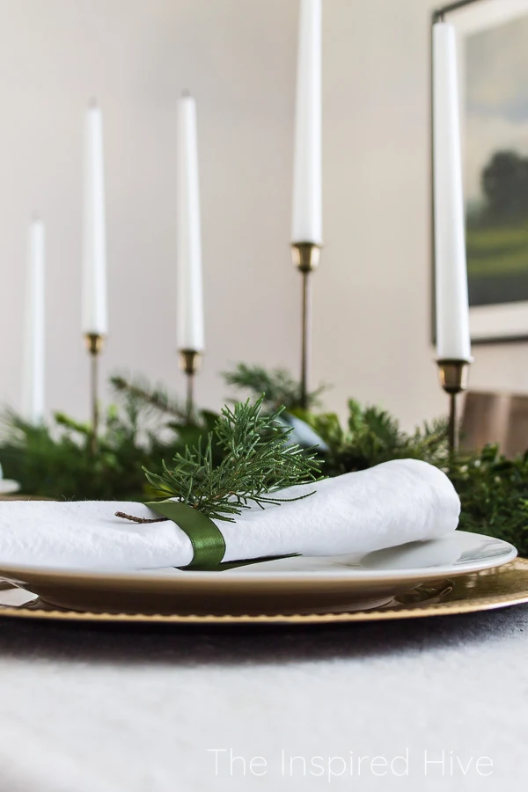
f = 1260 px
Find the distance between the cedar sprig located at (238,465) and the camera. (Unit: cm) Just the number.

59.4

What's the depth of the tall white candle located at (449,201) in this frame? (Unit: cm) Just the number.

93.5

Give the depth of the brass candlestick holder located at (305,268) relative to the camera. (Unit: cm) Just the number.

110.1

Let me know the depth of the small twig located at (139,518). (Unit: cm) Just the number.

56.2

